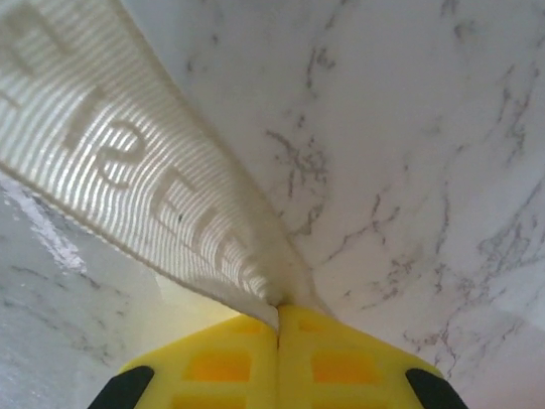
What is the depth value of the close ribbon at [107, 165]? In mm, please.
About 60 mm.
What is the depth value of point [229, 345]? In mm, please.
About 72 mm.
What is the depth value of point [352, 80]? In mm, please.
About 58 mm.
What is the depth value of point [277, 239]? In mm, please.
About 75 mm.
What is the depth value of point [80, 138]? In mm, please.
About 57 mm.
